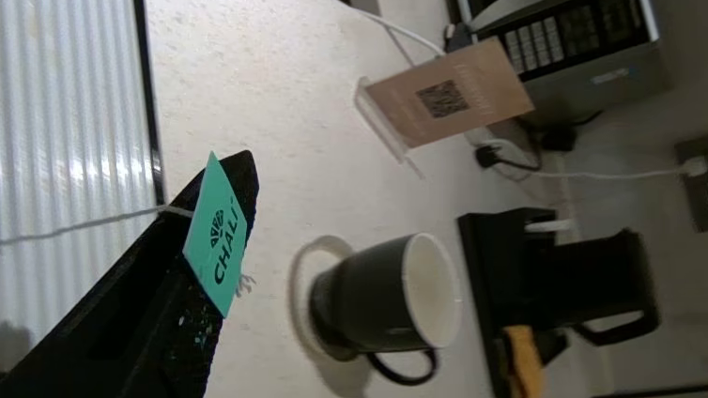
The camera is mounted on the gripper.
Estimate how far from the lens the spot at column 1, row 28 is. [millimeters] 173 mm
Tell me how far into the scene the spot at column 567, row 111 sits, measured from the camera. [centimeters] 107.7 cm
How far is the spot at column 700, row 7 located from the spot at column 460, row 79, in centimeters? 72.5 cm
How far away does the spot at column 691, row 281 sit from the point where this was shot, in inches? 41.4 in
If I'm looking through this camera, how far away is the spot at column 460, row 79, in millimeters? 610 mm
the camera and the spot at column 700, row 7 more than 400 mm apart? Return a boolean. true
